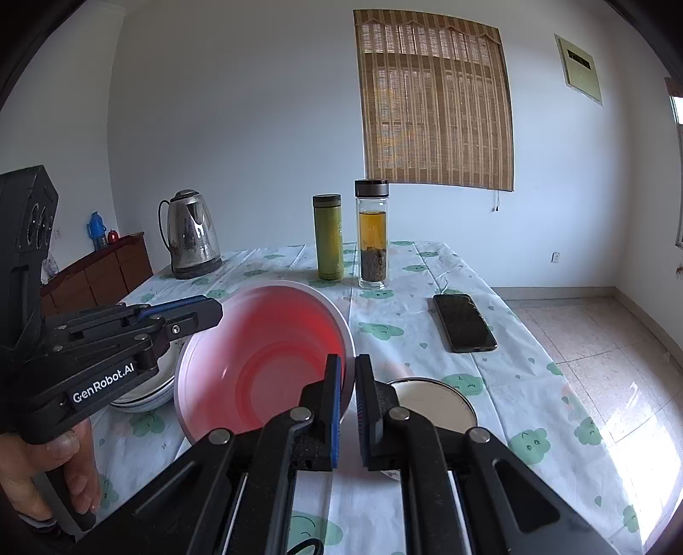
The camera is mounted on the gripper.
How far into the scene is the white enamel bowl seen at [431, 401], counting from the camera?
approx. 9 in
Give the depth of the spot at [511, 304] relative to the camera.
approx. 75 in
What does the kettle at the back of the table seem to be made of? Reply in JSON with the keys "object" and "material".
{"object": "kettle", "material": "shiny metal, probably stainless steel"}
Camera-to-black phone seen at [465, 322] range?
approx. 16 in
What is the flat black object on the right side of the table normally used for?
It looks like a smartphone, which is normally used for calls, messages and going online.
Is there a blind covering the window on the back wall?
Yes, a brown striped one.
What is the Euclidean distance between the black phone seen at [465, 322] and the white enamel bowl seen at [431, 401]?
approx. 8 in
